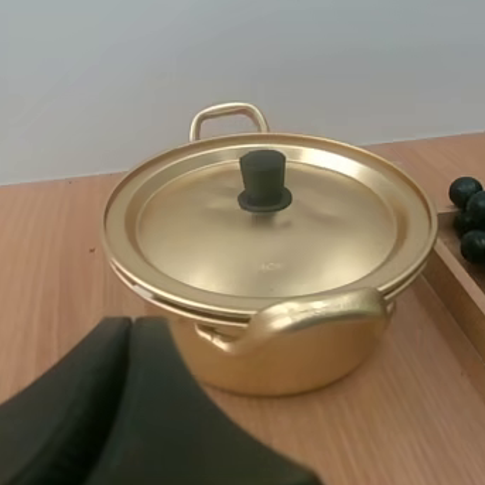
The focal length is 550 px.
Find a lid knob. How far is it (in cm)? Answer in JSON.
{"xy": [266, 194], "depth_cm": 27.5}
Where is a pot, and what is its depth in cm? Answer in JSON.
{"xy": [276, 245], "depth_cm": 25.6}
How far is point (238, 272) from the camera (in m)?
0.247
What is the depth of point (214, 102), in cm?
46.9
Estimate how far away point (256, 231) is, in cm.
26.5
